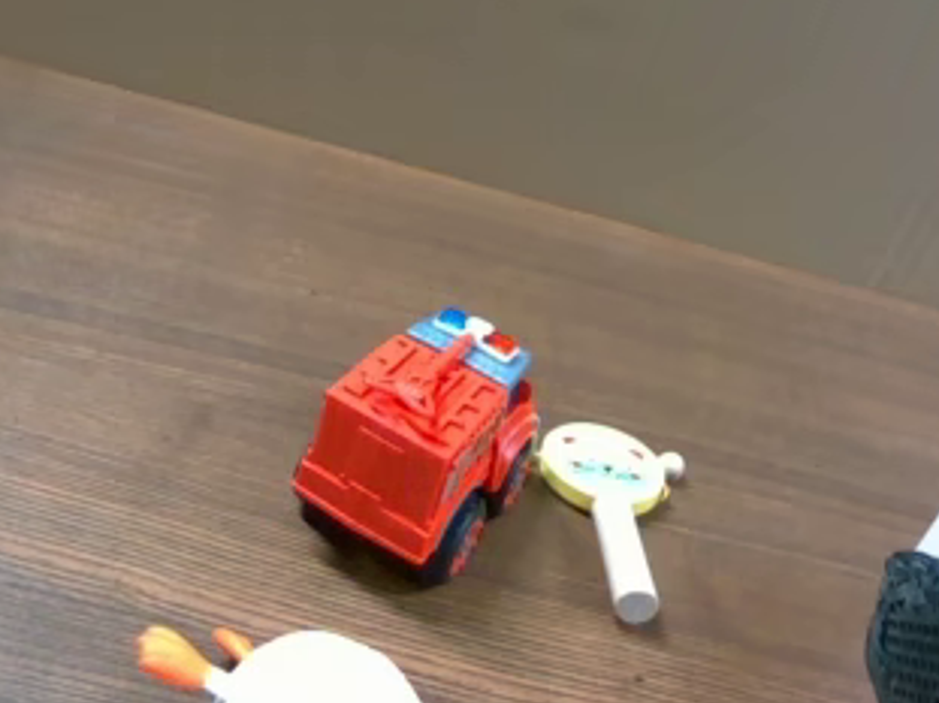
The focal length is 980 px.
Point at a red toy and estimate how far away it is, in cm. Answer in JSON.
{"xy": [427, 426], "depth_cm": 29.8}
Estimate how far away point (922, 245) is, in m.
0.61
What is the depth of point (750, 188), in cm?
60.7
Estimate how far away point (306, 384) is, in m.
0.41
